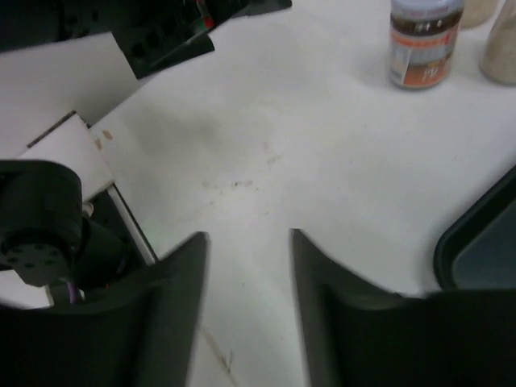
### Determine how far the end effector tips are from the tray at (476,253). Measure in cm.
about 20.1 cm

